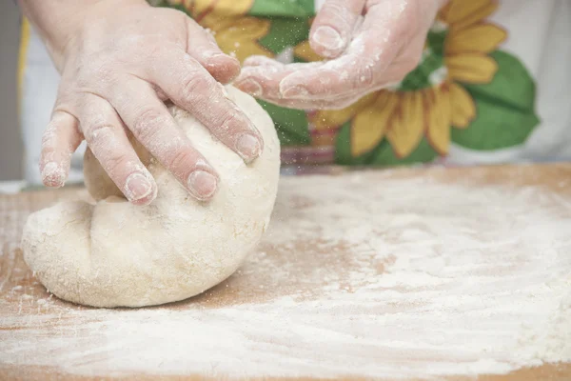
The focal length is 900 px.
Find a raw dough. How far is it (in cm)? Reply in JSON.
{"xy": [159, 228], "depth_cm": 56.7}
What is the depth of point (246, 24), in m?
0.734
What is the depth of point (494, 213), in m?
0.725
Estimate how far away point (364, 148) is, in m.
0.837
